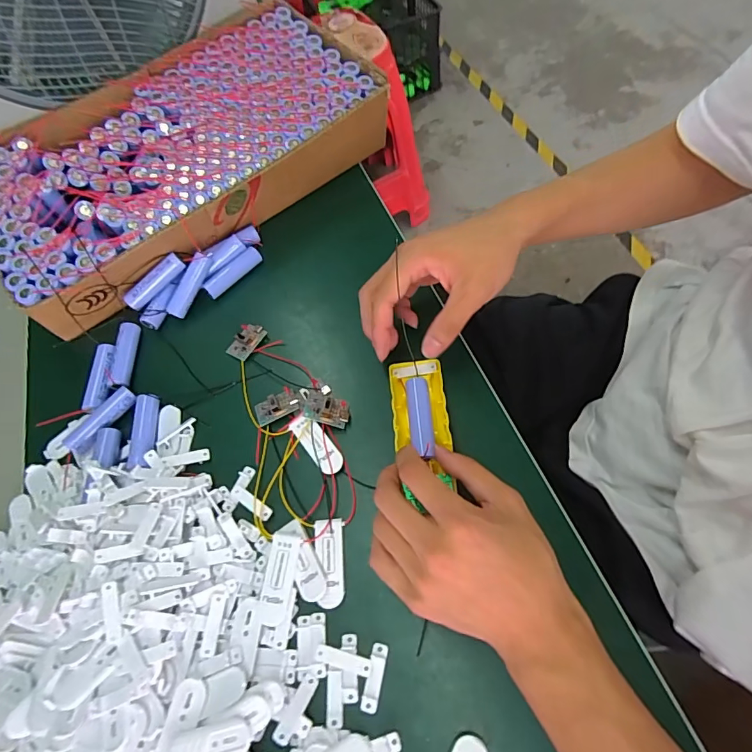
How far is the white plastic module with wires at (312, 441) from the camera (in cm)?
35.2
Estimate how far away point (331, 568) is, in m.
0.31
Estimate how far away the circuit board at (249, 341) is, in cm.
41.4
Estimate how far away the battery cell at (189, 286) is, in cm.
43.7
